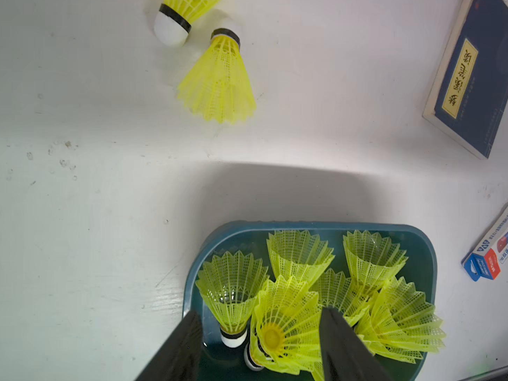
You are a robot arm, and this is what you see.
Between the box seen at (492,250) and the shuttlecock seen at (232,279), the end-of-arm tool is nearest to the shuttlecock.
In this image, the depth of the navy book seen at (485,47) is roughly 309 mm.
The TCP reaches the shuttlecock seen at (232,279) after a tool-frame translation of 29 mm left, 78 mm down and 92 mm forward.
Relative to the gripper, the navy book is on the right.
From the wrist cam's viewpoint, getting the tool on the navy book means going up.
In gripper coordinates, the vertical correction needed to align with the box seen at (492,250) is 138 mm down.
